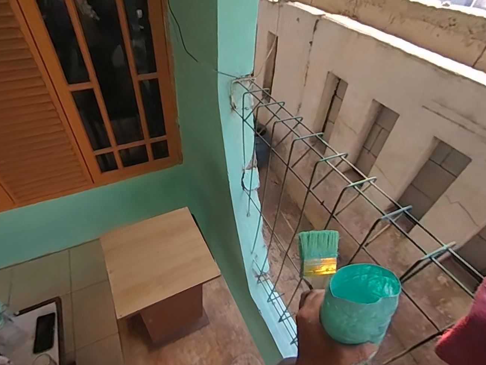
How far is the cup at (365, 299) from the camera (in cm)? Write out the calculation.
Endpoints: (360, 263), (360, 344)
Physical size ≈ 11.6 cm
Size in pixels = 344 - 263 = 81 px
Focal length ≈ 280 px
Depth = focal length · physical size / size in pixels = 280 · 11.6 / 81 = 40.1 cm
